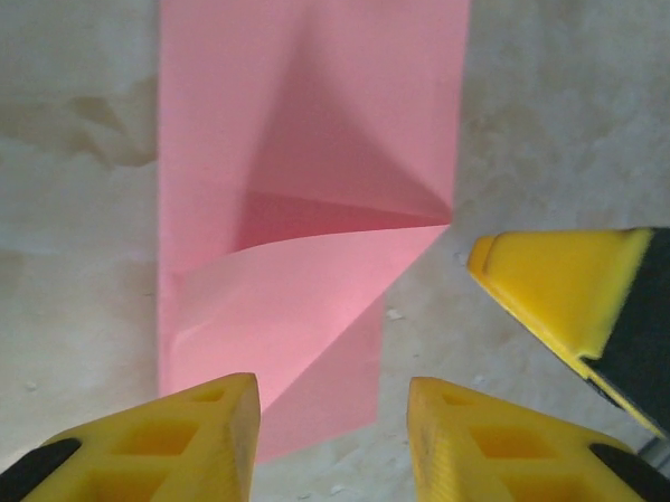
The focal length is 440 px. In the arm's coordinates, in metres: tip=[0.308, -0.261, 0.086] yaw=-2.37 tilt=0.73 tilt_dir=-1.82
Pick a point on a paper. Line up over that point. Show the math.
Paper: at (309, 83)
Spot straight below the gripper: (205, 320)
Error right in the image ≈ 0.040 m
Error up in the image ≈ 0.084 m
Image right, in the arm's axes = (cos(yaw), sin(yaw)) = (cos(-2.37), sin(-2.37)) = (-0.717, -0.697)
Image up, in the arm's axes = (-sin(yaw), cos(yaw)) = (0.697, -0.717)
Move = error right × image right + error up × image up = 0.040 × (-0.717, -0.697) + 0.084 × (0.697, -0.717) = (0.030, -0.088) m
Target = tip + move = (0.308, -0.261) + (0.030, -0.088) = (0.338, -0.349) m
Distance to move = √(0.030² + (-0.088)²) = 0.093 m
Already lined up (within 0.02 m)? 0.093 ≥ 0.02, so no
